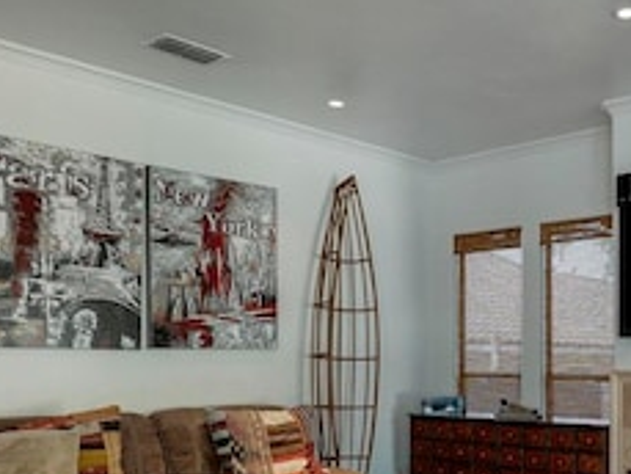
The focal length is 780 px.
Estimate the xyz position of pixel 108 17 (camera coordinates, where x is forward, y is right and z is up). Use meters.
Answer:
(4.05, -0.84, 0.94)

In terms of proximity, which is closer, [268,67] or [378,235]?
[268,67]

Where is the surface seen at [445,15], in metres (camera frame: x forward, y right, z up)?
(3.65, 0.60, 0.98)

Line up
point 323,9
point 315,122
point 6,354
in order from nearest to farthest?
point 323,9
point 6,354
point 315,122

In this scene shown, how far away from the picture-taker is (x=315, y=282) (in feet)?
18.2

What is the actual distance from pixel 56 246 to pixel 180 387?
3.30 feet

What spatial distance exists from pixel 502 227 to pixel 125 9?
288 cm

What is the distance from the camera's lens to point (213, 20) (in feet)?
13.0

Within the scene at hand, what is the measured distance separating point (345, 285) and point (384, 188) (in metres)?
0.83

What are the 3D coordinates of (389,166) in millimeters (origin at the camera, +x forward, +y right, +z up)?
(6112, 596, 516)

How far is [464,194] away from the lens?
19.7ft

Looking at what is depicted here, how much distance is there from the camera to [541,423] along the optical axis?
4728 mm

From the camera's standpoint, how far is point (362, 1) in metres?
3.60

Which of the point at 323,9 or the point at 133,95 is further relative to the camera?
the point at 133,95

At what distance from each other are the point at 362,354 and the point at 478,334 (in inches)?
34.1

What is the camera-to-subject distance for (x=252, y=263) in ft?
17.2

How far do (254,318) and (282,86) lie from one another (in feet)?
4.66

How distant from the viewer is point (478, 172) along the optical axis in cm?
593

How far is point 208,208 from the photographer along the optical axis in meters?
5.10

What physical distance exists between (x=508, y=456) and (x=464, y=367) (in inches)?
43.1

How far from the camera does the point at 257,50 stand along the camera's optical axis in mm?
4303

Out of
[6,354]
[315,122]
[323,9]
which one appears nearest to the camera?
[323,9]
